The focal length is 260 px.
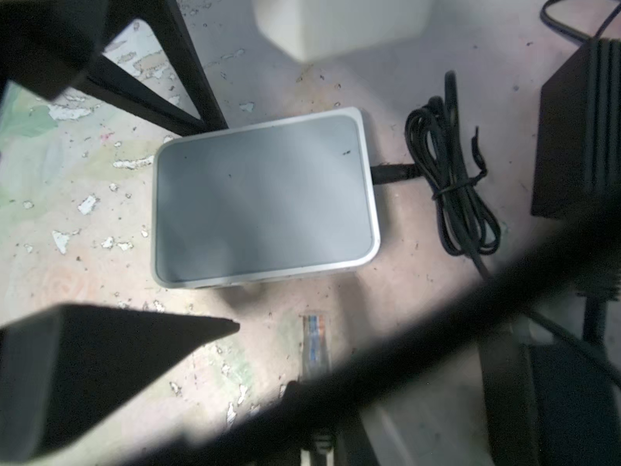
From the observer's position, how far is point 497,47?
14.6 cm

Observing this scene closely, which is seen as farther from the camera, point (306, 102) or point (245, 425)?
point (306, 102)

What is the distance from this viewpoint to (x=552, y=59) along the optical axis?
0.461ft

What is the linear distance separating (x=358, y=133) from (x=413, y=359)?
0.099 m

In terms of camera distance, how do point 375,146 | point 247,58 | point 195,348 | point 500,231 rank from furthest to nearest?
1. point 247,58
2. point 375,146
3. point 500,231
4. point 195,348

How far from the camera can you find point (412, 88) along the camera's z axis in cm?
14.8

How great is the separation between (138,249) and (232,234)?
70 mm

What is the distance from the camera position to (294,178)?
0.392ft

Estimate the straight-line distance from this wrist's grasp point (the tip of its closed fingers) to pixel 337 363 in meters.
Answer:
0.032

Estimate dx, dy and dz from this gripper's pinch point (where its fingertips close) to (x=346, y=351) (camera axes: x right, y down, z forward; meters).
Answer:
(0.017, -0.002, 0.030)

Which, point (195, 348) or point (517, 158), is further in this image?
point (517, 158)

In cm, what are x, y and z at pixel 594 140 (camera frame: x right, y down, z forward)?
(11.1, -3.4, 10.2)

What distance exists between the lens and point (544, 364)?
8.3 centimetres

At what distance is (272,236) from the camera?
0.376 ft

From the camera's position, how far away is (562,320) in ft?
0.370

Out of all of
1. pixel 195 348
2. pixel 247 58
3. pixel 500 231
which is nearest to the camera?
pixel 195 348

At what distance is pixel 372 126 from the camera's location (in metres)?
0.146

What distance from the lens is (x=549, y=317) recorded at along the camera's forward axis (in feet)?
0.373

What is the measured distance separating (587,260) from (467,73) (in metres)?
0.104

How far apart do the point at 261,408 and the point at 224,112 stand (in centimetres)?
15.2

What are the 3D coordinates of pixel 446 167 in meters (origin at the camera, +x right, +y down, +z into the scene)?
(0.053, -0.024, 0.104)

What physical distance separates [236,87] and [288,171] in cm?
7.9

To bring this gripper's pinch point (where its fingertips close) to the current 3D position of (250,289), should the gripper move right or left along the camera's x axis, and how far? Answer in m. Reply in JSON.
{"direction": "left", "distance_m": 0.031}

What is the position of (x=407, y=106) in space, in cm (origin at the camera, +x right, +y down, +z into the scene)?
(5.3, -6.4, 14.6)

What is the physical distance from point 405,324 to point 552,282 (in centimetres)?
6.8

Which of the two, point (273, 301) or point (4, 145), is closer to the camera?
point (273, 301)

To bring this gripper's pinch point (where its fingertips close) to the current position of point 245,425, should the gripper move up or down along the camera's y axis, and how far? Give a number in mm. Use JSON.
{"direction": "down", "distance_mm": 30}
